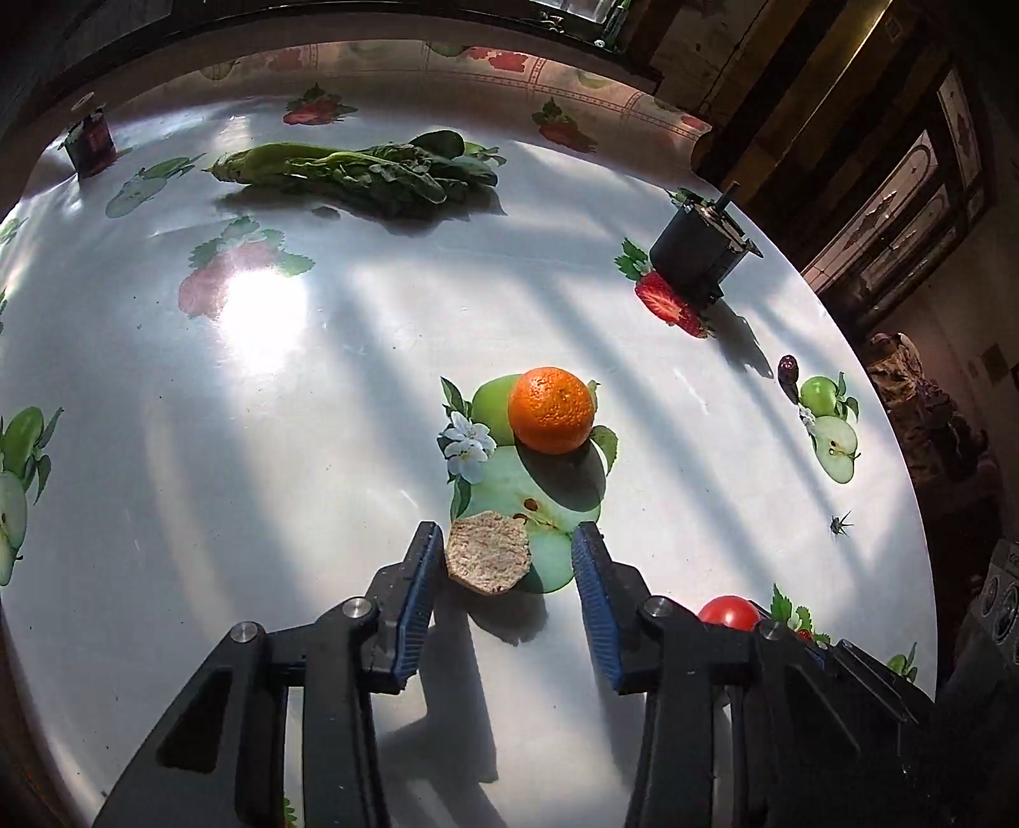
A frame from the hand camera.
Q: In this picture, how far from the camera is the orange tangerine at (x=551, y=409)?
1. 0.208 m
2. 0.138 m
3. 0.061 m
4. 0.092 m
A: 2.
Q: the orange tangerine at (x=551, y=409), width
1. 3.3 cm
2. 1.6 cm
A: 1.
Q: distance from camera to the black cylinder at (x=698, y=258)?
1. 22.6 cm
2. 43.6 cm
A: 1.
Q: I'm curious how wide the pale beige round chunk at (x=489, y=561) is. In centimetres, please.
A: 2.6 cm
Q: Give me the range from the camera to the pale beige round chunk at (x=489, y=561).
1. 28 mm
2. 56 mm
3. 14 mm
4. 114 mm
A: 4.
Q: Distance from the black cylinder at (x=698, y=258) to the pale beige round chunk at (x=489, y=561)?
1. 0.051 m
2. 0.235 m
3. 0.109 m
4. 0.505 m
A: 2.
